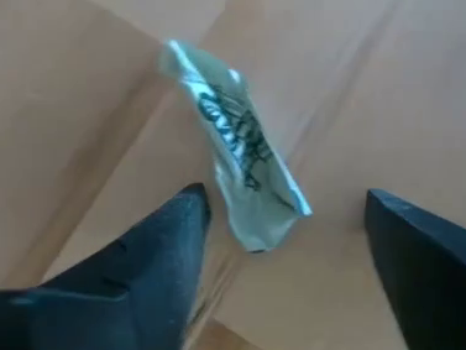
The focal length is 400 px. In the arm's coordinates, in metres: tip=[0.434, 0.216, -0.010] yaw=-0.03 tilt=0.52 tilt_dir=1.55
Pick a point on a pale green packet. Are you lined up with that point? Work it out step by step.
Pale green packet: at (265, 200)
Going straight down, the gripper lands at: (288, 203)
Error right in the picture ≈ -0.006 m
Error up in the picture ≈ 0.001 m
Picture right, in the arm's axes = (cos(yaw), sin(yaw)) = (cos(-0.03), sin(-0.03)) = (1.000, -0.030)
Picture up, in the arm's axes = (-sin(yaw), cos(yaw)) = (0.030, 1.000)
Move = error right * picture right + error up * picture up = -0.006 * (1.000, -0.030) + 0.001 * (0.030, 1.000) = (-0.006, 0.001) m
New position = tip + move = (0.434, 0.216) + (-0.006, 0.001) = (0.428, 0.217) m
Distance to move = sqrt((-0.006)^2 + 0.001^2) = 0.006 m
Lined up (within 0.02 m)? 0.006 < 0.02, so yes
